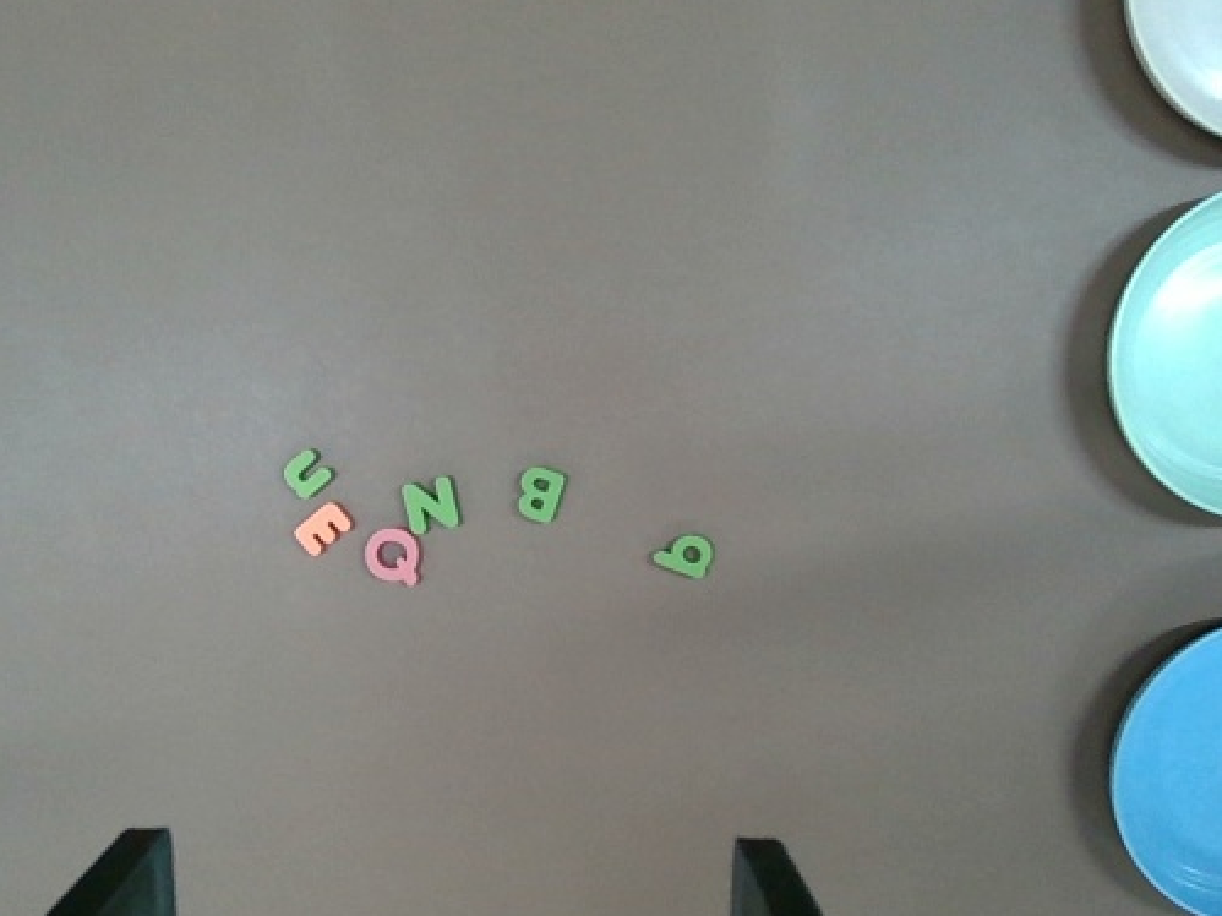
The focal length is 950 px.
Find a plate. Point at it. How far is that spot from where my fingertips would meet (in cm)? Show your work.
Where the fingertips would meet: at (455, 883), depth ≈ 16.4 cm
Plate: at (1201, 760), depth ≈ 58.7 cm
Ahead = object depth - fingertip depth = 58.7 - 16.4 = 42.3 cm
Right of the fingertips ≈ 43.9 cm
Down from the fingertips ≈ 8.5 cm
Distance = √(ahead² + right² + down²) = √(42.3² + 43.9² + 8.5²) = 61.6 cm
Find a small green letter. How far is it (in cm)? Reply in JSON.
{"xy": [542, 483], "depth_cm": 57.9}
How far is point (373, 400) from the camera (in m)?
0.577
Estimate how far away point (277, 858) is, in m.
0.608
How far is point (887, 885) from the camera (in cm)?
60.7
